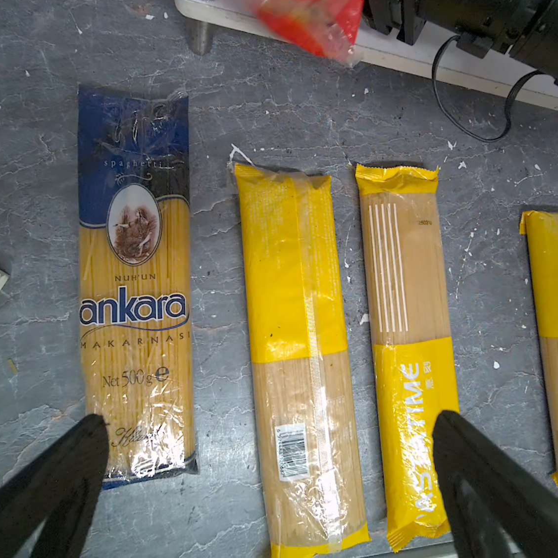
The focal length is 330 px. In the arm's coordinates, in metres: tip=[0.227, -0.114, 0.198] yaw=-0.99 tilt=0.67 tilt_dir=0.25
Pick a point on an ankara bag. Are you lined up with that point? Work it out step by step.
Ankara bag: at (134, 282)
Going straight down, the gripper lands at: (210, 351)
Gap right in the image ≈ -0.058 m
Gap up in the image ≈ 0.050 m
Image right, in the arm's axes = (cos(yaw), sin(yaw)) = (cos(-0.99), sin(-0.99)) = (0.549, -0.836)
Image up, in the arm's axes = (-sin(yaw), cos(yaw)) = (0.836, 0.549)
Move = gap right × image right + gap up × image up = -0.058 × (0.549, -0.836) + 0.050 × (0.836, 0.549) = (0.010, 0.076) m
Target = tip + move = (0.227, -0.114) + (0.010, 0.076) = (0.237, -0.038) m
Distance to move = √(0.010² + 0.076²) = 0.077 m
Lined up (within 0.02 m)? 0.077 ≥ 0.02, so no
